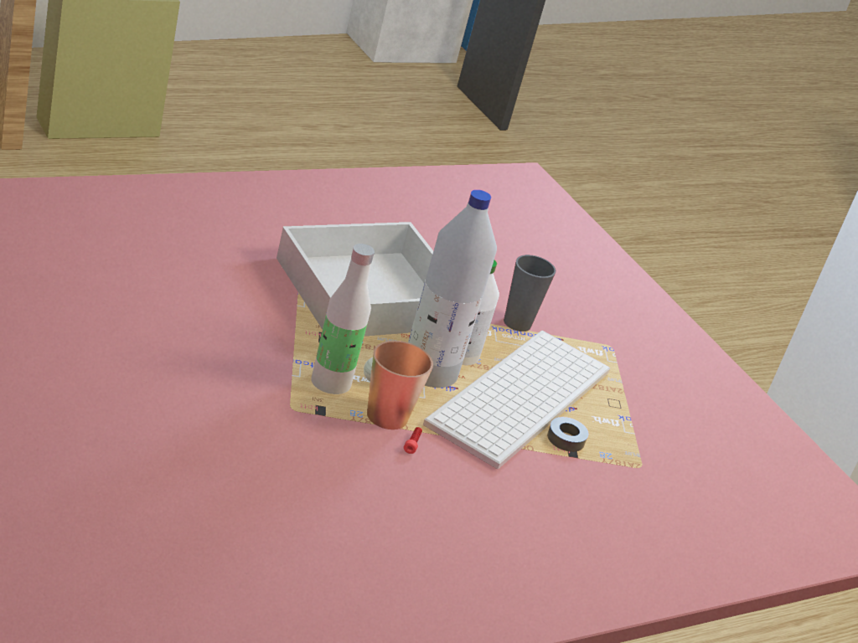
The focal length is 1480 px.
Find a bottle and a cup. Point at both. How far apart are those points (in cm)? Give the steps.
Bottle: pixel (344, 326), depth: about 207.8 cm
Cup: pixel (396, 383), depth: about 204.5 cm
Gap in the image plane: about 10.7 cm
Depth gap = 207.8 - 204.5 = 3.3 cm
Distance = sqrt(gap in the image plane^2 + depth gap^2) = sqrt(10.7^2 + 3.3^2) = 11.2 cm
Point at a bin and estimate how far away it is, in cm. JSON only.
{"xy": [386, 275], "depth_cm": 244.6}
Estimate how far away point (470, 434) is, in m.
2.109
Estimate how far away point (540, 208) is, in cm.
278.2
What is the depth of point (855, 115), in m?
5.835
